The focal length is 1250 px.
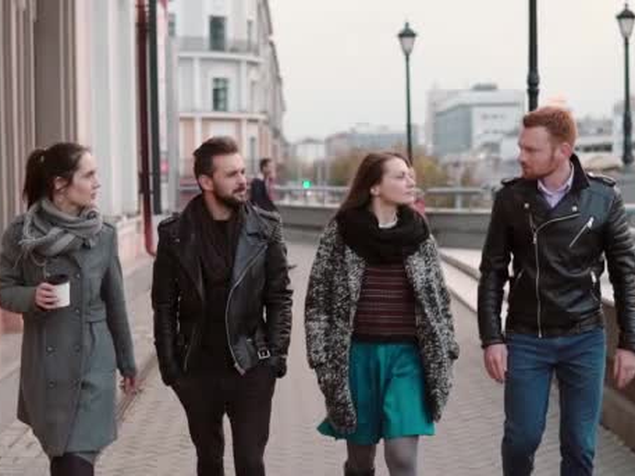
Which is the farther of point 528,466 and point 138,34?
point 138,34

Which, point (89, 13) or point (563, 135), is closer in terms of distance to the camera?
point (563, 135)

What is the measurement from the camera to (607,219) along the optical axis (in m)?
5.23

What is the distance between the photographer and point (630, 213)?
1094cm

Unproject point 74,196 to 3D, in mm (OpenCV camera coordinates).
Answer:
(-959, -162, 4918)

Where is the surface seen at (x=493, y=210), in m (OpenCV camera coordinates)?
(0.76, -0.12, 5.39)

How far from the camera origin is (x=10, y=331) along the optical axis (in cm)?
995

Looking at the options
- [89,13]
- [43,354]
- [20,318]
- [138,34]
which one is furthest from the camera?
[138,34]

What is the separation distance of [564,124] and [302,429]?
384 cm

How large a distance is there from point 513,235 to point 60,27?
27.0ft

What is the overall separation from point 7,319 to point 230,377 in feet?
17.4

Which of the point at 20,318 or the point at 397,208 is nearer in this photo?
the point at 397,208

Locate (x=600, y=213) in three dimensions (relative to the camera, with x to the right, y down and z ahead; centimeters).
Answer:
(118, -10, 522)

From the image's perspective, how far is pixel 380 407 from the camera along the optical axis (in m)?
5.34

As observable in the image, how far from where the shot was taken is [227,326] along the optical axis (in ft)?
16.3

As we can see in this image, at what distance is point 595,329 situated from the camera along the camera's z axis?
5.26 meters

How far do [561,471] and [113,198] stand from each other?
495 inches

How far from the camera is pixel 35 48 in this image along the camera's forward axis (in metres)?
12.5

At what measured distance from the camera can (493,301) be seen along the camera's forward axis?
211 inches

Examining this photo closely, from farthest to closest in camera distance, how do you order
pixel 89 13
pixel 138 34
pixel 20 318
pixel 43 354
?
1. pixel 138 34
2. pixel 89 13
3. pixel 20 318
4. pixel 43 354

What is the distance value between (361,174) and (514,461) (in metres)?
1.39

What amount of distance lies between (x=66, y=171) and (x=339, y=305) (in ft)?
4.17

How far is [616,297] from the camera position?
5301 millimetres
